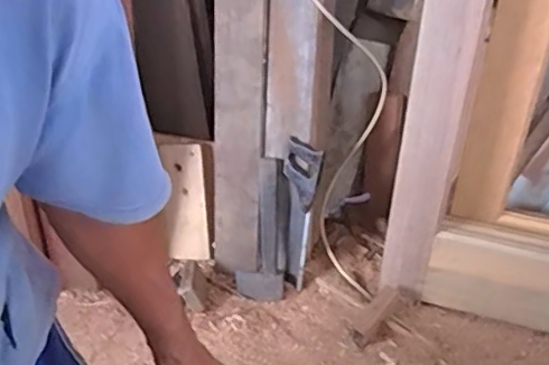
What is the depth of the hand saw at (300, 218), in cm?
140.2
